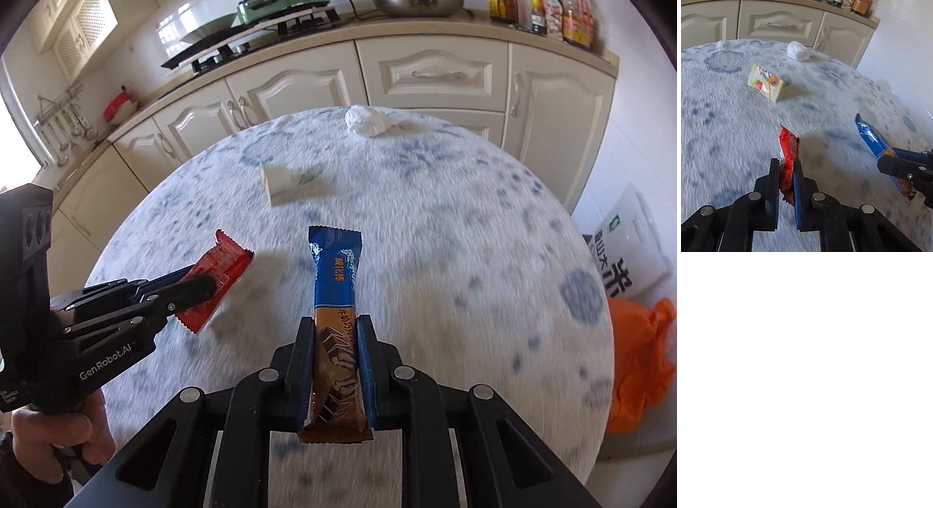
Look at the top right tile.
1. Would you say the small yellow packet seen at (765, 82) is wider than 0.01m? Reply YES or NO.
YES
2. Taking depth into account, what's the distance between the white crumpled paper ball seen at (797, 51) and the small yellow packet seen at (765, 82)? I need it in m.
0.095m
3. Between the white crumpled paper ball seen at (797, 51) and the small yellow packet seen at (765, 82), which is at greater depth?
the white crumpled paper ball
